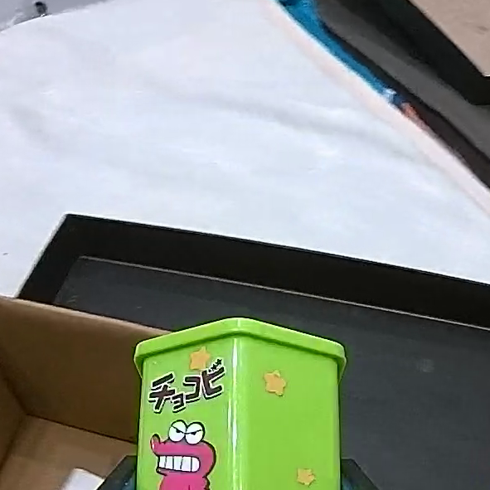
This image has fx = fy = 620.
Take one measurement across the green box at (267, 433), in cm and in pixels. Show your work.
Real size ≈ 4.2 cm
Edges: (136, 432), (340, 434)
Size in pixels = √((340 − 136)² + (434 − 432)²) = 204 px
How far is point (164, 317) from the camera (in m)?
0.347
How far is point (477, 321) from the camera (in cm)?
33.5
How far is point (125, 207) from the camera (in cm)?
40.9
